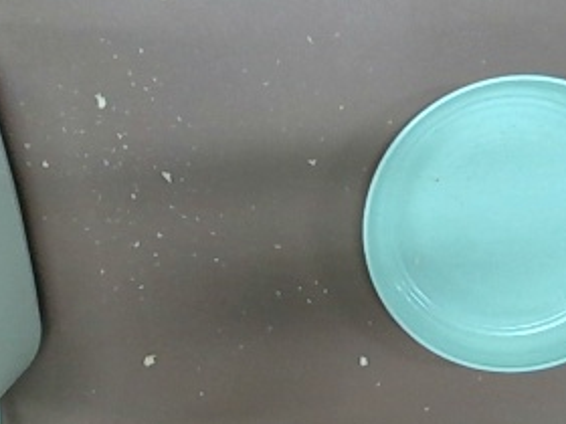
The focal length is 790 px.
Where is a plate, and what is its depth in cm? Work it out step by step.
Position in the image: (518, 215)
Endpoints: (518, 75), (518, 370)
Apparent size = 370 − 75 = 295 px
True size ≈ 20.0 cm
Depth = focal length × true size / apparent size = 790 × 20.0 / 295 = 53.6 cm
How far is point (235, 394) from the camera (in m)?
0.562
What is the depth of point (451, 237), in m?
0.527
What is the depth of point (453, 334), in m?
0.534
